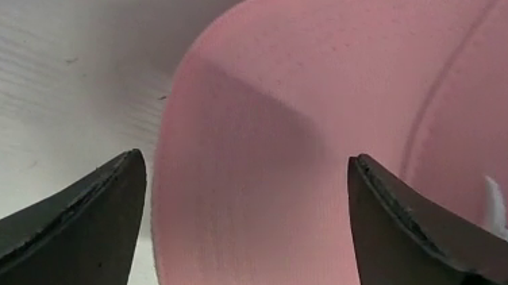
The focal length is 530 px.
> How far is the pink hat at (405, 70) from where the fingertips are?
0.058 meters
